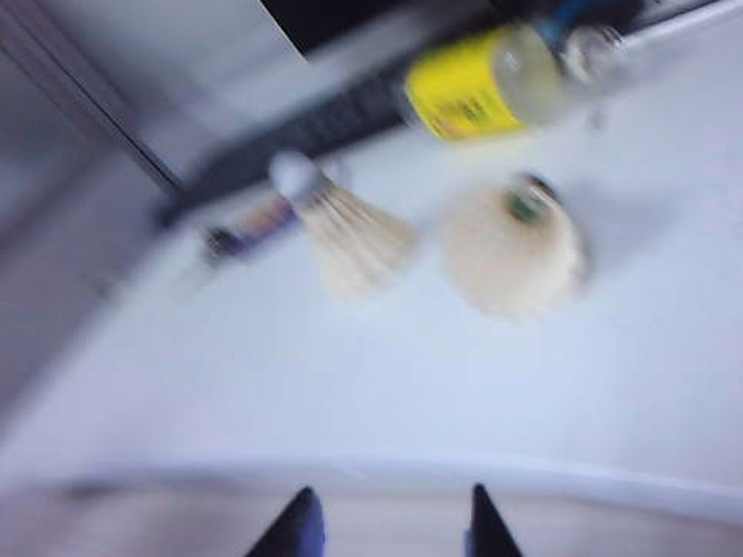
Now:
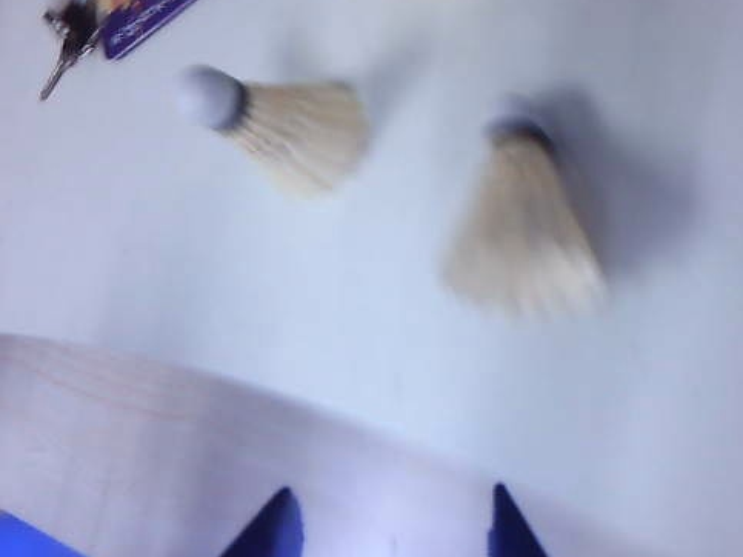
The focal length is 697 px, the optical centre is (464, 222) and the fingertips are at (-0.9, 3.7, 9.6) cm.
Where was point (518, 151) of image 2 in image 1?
[526, 190]
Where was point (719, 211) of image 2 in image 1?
[688, 212]
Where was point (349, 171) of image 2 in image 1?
[395, 271]
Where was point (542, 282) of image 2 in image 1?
[538, 280]
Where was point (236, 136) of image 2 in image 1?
[313, 213]
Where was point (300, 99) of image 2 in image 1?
[366, 207]
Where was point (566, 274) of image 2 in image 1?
[558, 270]
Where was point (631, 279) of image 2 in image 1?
[615, 271]
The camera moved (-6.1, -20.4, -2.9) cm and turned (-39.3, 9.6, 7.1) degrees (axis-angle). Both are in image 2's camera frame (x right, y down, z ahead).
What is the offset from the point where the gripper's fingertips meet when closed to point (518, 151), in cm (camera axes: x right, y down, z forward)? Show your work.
In image 1: (526, 190)
Lens distortion: small
Corrected for the turn = (526, 190) rotated by (39.3, -9.6, -7.1) degrees = (361, -406)
Parallax in y = -406 - 151 = -557 px
Pixels from centre = -406 - 222 = -628 px
Depth = (focal length * move down - pixels from centre * move ahead) / parallax = (697 * (-20.4) - (-628) * (-2.9)) / (-557) = (-14218.8 - 1821.2) / (-557) = -16040 / (-557) = 28.8 cm
Right of the camera = (x - centre x) * depth / focal length = (518 - 464) * 28.8 / 697 = 2.2 cm
Down from the camera = (y - centre y) * depth / focal length = (151 - 222) * 28.8 / 697 = -2.9 cm
From the fingertips = (right, down, depth) - fingertips = (2.2, -2.9, 28.8) - (-0.9, 3.7, 9.6) = (3.1, -6.6, 19.2) cm
Would the fingertips close on that exact spot? no
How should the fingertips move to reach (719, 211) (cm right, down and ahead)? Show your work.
In image 1: (688, 212)
Lens distortion: small
Corrected for the turn = (688, 212) rotated by (39.3, -9.6, -7.1) degrees = (570, -383)
Parallax in y = -383 - 211 = -594 px
Pixels from centre = -383 - 222 = -605 px
Depth = (focal length * move down - pixels from centre * move ahead) / parallax = (697 * (-20.4) - (-605) * (-2.9)) / (-594) = (-14218.8 - 1754.5) / (-594) = -15973.3 / (-594) = 26.9 cm
Right of the camera = (x - centre x) * depth / focal length = (719 - 464) * 26.9 / 697 = 9.8 cm
Down from the camera = (y - centre y) * depth / focal length = (211 - 222) * 26.9 / 697 = -0.4 cm
From the fingertips = (right, down, depth) - fingertips = (9.8, -0.4, 26.9) - (-0.9, 3.7, 9.6) = (10.7, -4.1, 17.3) cm
Would the fingertips close on that exact spot? no
